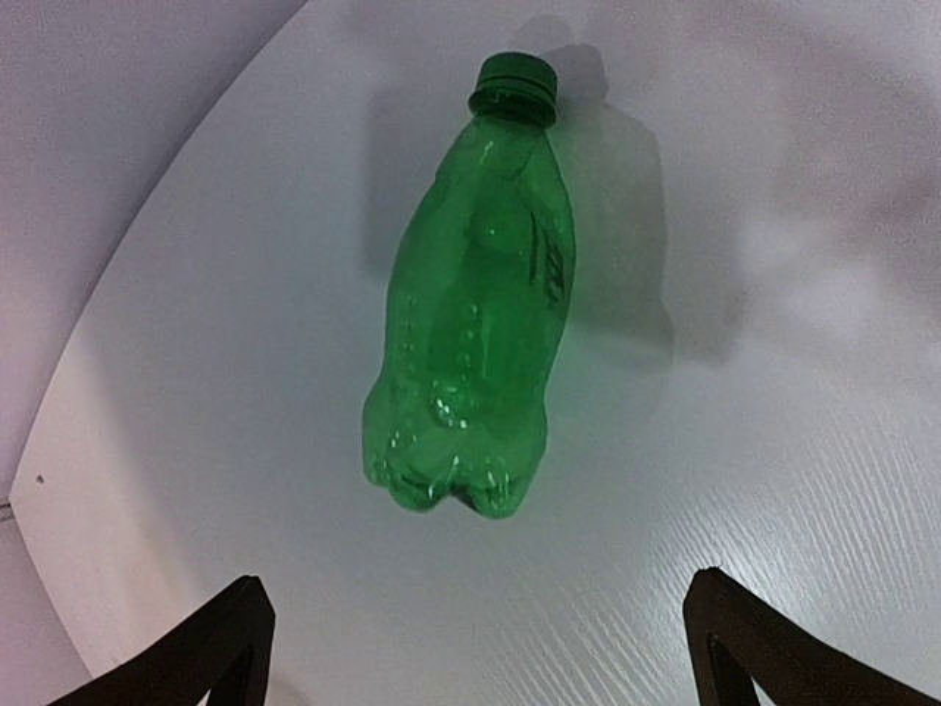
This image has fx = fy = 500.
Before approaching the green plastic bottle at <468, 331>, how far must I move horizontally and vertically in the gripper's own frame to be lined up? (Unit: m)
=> It's 0.002 m to the left and 0.032 m up in the gripper's frame.
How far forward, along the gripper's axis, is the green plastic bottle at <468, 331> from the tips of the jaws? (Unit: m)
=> Close to 0.071 m.
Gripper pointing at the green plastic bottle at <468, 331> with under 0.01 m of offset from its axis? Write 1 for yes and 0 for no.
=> 0
